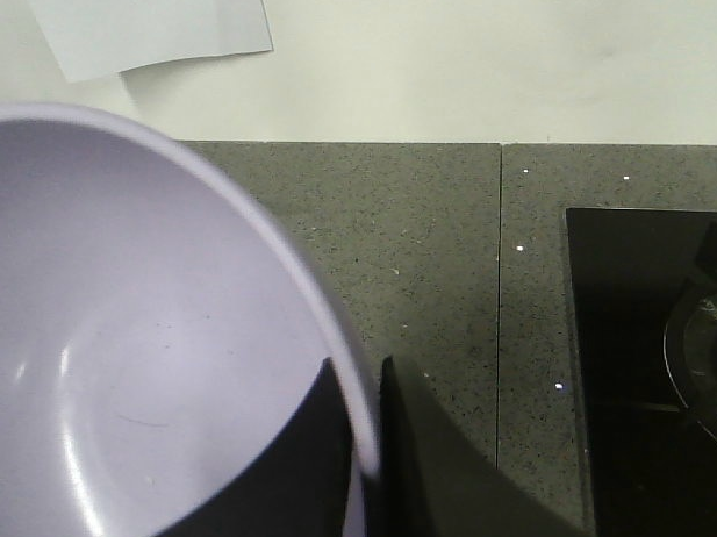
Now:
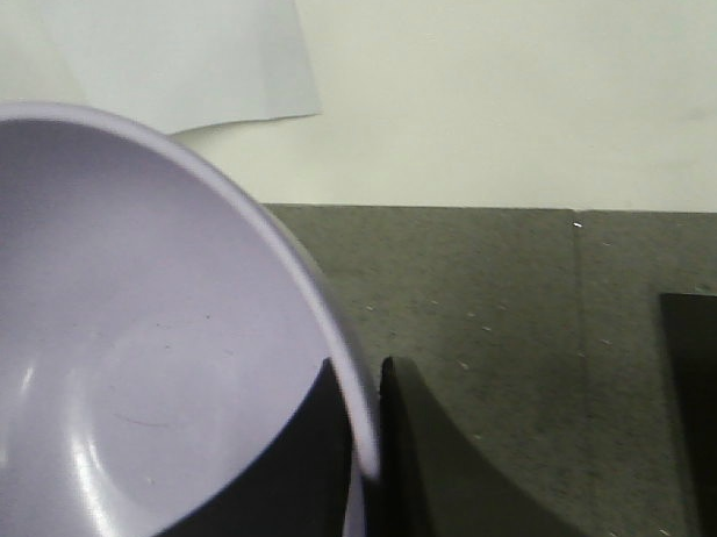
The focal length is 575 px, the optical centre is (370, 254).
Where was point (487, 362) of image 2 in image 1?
[419, 268]
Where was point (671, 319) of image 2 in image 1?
[575, 229]
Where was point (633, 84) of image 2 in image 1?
[546, 23]
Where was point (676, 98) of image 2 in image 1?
[583, 36]
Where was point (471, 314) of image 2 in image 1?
[407, 231]
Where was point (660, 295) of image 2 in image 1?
[567, 210]
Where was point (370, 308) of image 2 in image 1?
[317, 228]
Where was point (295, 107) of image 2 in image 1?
[246, 44]
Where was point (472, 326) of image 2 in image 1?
[407, 240]
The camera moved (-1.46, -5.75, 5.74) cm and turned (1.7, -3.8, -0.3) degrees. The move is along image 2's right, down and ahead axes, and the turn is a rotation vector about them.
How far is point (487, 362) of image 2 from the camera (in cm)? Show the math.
Same point in image 1: (419, 268)
Lens distortion: small
Corrected for the turn = (419, 268) rotated by (-1.7, 3.8, 0.3) degrees = (458, 286)
Parallax in y = 286 - 362 = -76 px
Pixels from centre = 286 - 254 = 32 px
Depth = (focal length * move down - pixels from centre * move ahead) / parallax = (575 * (-5.75) - 32 * 5.74) / (-76) = (-3306.25 - 183.68) / (-76) = -3489.93 / (-76) = 45.9 cm
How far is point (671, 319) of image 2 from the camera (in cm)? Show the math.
Same point in image 1: (575, 229)
Lens distortion: small
Corrected for the turn = (575, 229) rotated by (-1.7, 3.8, 0.3) degrees = (619, 247)
Parallax in y = 247 - 319 = -72 px
Pixels from centre = 247 - 254 = -7 px
Depth = (focal length * move down - pixels from centre * move ahead) / parallax = (575 * (-5.75) - (-7) * 5.74) / (-72) = (-3306.25 - (-40.18)) / (-72) = -3266.07 / (-72) = 45.4 cm
